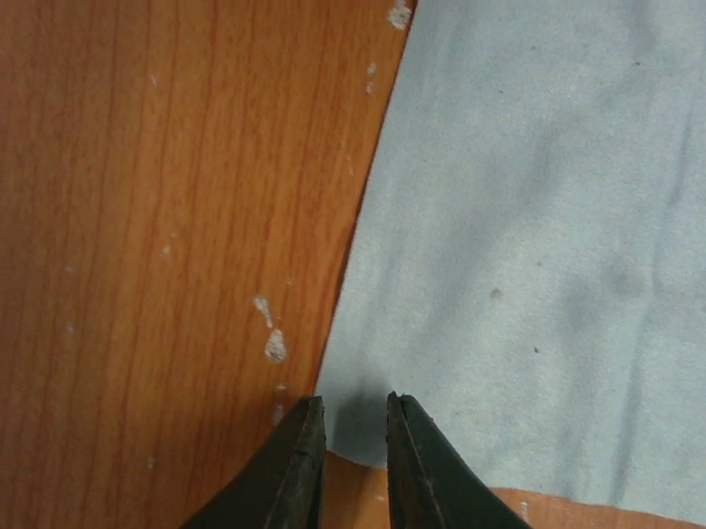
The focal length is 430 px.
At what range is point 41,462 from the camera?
9.2 centimetres

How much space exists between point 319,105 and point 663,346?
10.1cm

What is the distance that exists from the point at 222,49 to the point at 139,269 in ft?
0.172

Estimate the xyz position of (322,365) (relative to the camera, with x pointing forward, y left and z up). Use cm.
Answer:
(9.8, 0.6, -2.2)

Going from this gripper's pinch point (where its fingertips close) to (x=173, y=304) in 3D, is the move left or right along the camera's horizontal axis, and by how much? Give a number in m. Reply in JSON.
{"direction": "left", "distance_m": 0.040}

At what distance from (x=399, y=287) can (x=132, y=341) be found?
6.0 centimetres

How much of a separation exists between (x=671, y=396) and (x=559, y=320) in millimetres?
35

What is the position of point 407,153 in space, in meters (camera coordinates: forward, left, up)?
(0.099, -0.013, 0.026)

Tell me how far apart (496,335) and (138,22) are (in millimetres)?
108

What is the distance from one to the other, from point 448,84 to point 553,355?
0.069 meters

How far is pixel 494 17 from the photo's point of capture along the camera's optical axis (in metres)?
0.101

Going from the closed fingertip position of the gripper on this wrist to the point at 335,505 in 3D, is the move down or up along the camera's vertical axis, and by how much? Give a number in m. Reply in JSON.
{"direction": "down", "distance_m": 0.020}

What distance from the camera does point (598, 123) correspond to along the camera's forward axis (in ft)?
0.340

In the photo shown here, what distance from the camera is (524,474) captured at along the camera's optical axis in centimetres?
10.2

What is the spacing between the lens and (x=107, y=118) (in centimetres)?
9.4

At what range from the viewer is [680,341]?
10.5cm

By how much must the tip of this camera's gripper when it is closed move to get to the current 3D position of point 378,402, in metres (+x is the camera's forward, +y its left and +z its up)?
(0.004, -0.005, 0.003)

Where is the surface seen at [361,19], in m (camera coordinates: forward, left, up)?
(0.099, -0.003, 0.057)

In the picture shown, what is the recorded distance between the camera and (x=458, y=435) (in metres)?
0.101

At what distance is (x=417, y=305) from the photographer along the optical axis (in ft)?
0.327

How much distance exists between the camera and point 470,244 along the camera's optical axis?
0.331 feet

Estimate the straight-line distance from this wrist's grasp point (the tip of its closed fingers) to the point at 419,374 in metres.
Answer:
0.018
